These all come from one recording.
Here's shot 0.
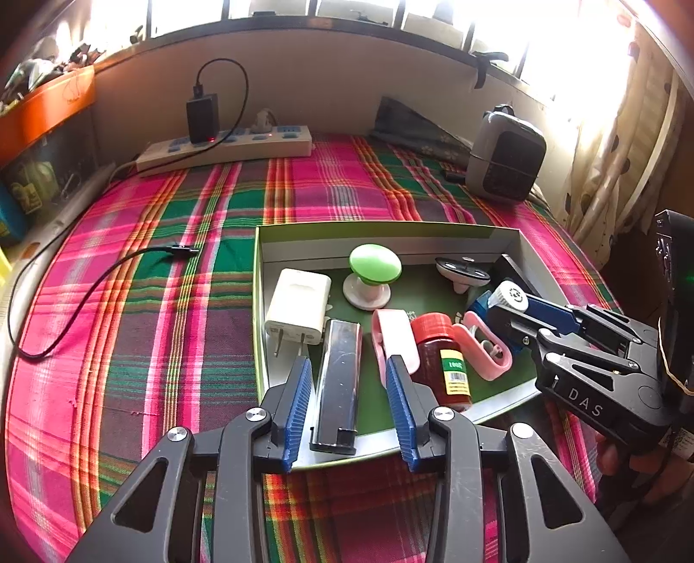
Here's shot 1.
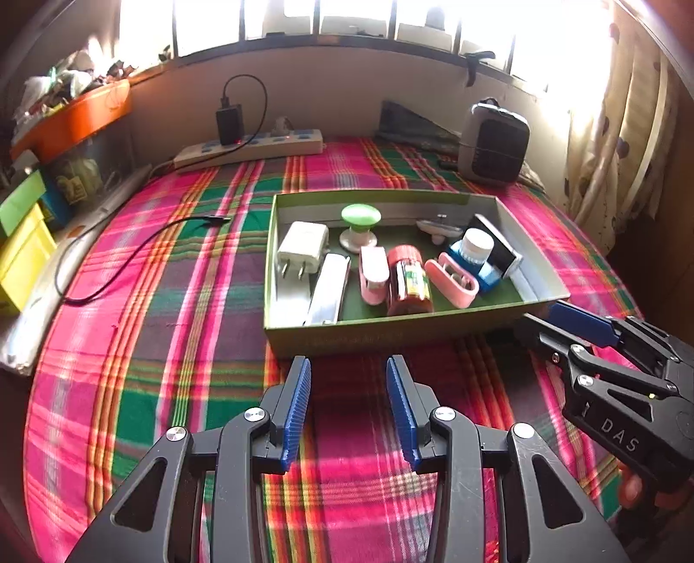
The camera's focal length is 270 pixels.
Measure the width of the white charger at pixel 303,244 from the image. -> 3.6 cm.
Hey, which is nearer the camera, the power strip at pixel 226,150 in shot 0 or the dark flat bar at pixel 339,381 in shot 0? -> The dark flat bar.
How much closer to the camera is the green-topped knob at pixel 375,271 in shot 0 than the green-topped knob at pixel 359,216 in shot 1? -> 5.4 cm.
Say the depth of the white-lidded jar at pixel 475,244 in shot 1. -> 19.8 cm.
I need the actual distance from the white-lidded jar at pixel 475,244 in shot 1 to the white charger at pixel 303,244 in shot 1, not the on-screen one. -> 14.0 cm.
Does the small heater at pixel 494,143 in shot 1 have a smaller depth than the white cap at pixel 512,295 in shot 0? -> Nope.
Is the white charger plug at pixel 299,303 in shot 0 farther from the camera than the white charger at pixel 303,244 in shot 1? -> Nope.
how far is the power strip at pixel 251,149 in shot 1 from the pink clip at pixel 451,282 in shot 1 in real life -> 36.4 cm.
